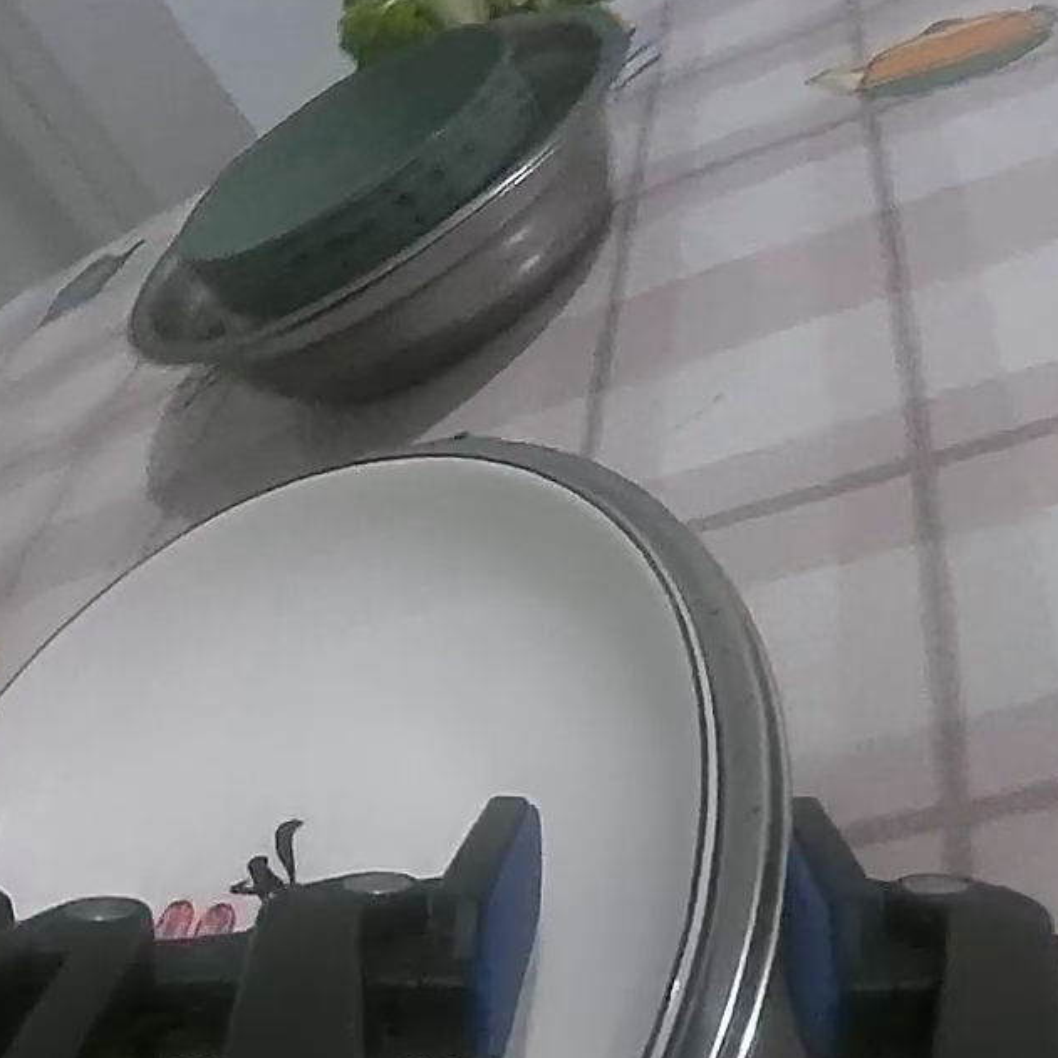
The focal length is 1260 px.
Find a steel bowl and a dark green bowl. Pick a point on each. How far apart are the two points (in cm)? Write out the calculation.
Steel bowl: pixel (497, 255), depth ≈ 31.1 cm
Dark green bowl: pixel (413, 134), depth ≈ 31.4 cm
Offset in the image plane ≈ 4.1 cm
Depth offset = 31.4 - 31.1 = 0.3 cm
Straight-line distance = sqrt(offset in the image plane^2 + depth offset^2) = sqrt(4.1^2 + 0.3^2) = 4.1 cm
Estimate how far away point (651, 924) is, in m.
0.14
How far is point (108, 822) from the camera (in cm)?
20.5
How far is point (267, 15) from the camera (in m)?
1.82
